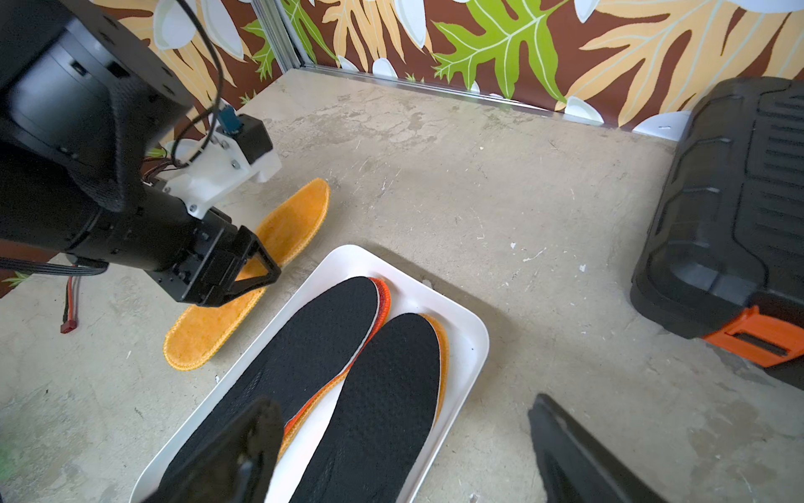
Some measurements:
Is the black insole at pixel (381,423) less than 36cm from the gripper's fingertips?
Yes.
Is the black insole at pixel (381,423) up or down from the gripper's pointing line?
Down.
